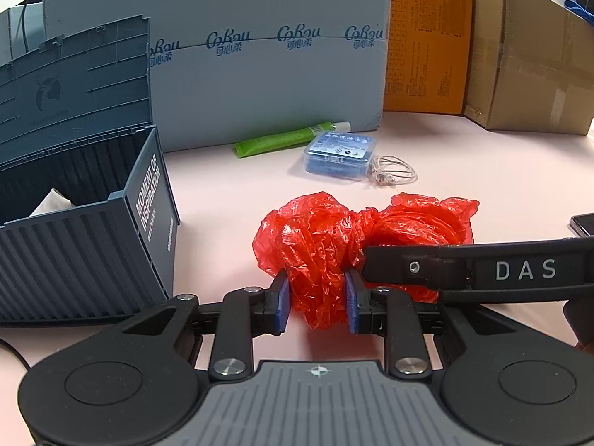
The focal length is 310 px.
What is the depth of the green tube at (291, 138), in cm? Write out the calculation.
Physical span ≈ 16.0 cm
Opposite edges: (234, 152), (350, 125)
Span in pixels = √((350 - 234)² + (152 - 125)²) = 119 px
Depth = focal length · physical span / span in pixels = 310 · 16.0 / 119 = 41.7 cm
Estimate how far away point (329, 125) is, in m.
0.41
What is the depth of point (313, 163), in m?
0.34
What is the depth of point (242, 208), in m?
0.28
